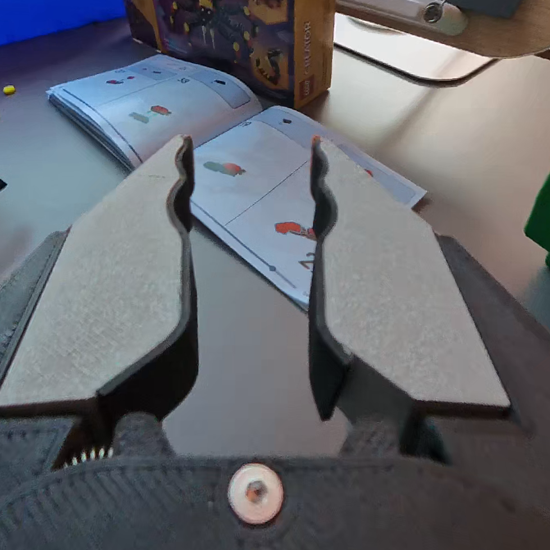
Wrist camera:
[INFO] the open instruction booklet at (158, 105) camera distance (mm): 286
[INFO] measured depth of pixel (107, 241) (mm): 90
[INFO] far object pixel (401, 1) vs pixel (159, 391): pixel (401, 1)
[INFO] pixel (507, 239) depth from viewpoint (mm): 238
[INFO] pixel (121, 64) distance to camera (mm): 355
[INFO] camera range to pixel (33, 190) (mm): 262
